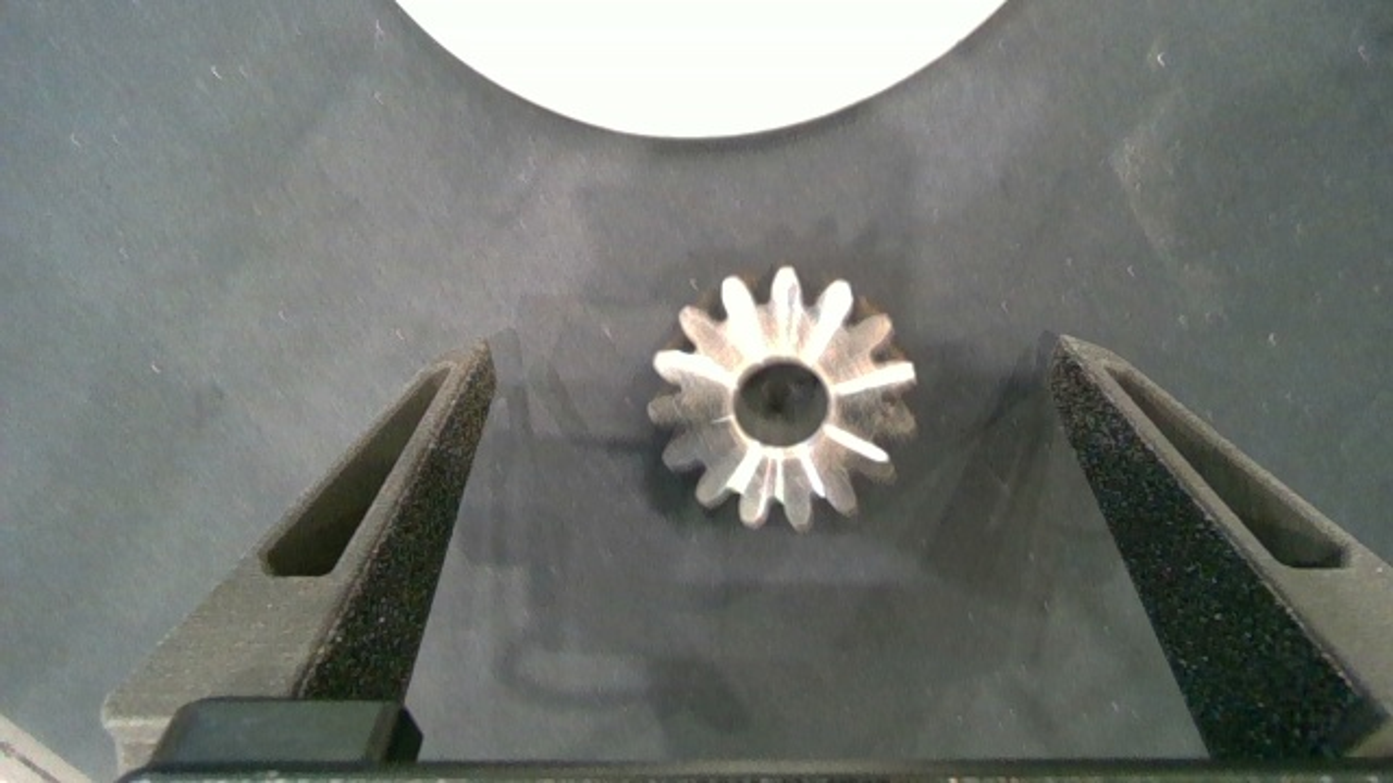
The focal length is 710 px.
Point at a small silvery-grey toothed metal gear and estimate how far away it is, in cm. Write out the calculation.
Position in the image: (780, 409)
Opposite edges: (777, 500), (788, 267)
Span in pixels = √((788 - 777)² + (500 - 267)²) = 233 px
Physical span ≈ 3.9 cm
Distance = focal length × physical span / span in pixels = 710 × 3.9 / 233 = 11.9 cm
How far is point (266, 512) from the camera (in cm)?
15.5
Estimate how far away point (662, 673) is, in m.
0.155
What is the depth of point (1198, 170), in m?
0.120
